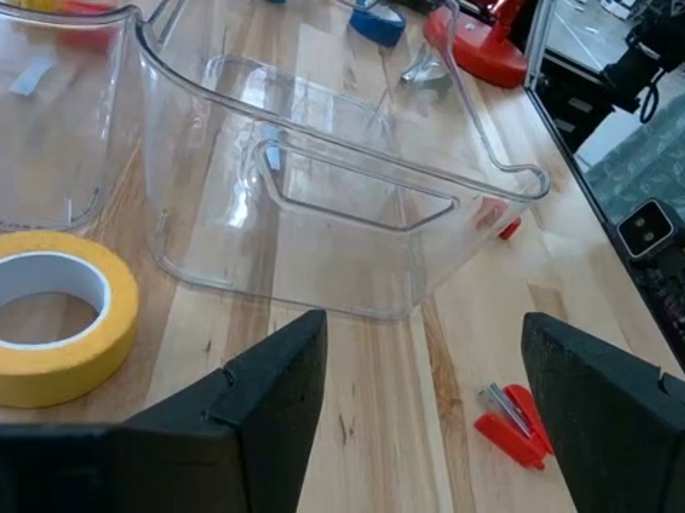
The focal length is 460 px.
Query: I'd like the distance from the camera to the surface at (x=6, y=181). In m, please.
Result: Approx. 0.248 m
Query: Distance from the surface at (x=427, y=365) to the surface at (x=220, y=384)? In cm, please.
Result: Approx. 20.1 cm
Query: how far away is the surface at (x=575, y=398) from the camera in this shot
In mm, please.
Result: Approx. 79 mm
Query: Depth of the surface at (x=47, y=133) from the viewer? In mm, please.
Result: Approx. 281 mm
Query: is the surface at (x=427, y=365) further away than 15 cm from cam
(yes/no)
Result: Yes
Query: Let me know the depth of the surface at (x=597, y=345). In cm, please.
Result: Approx. 8.1 cm
